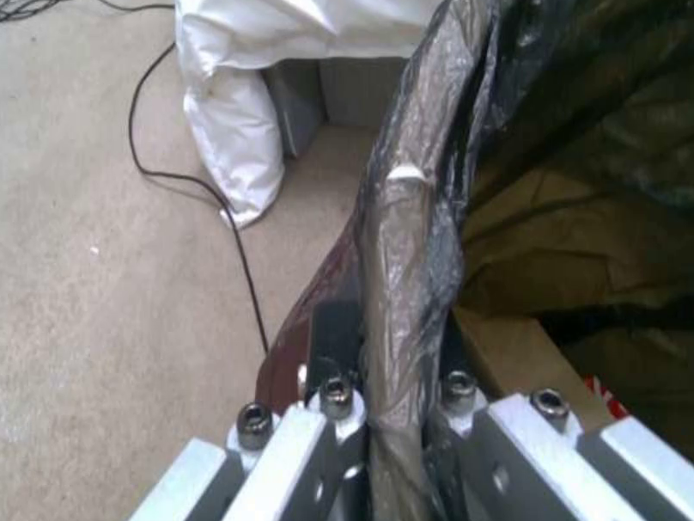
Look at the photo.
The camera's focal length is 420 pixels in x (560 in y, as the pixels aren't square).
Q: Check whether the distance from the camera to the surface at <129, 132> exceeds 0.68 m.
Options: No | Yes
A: Yes
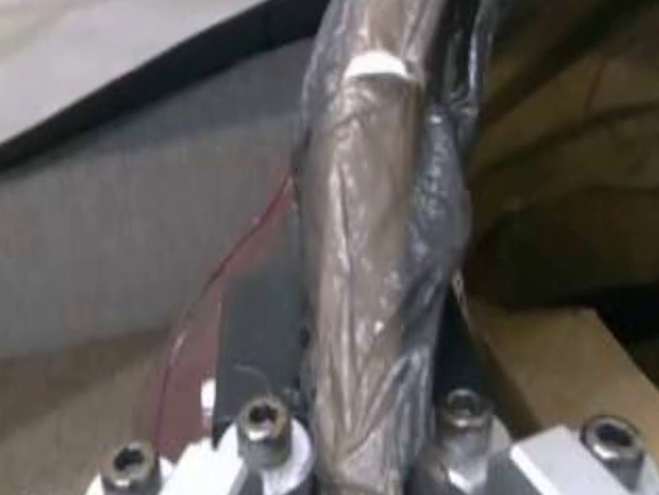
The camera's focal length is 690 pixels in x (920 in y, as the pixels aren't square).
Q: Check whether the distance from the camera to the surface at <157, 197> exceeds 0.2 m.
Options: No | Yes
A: Yes
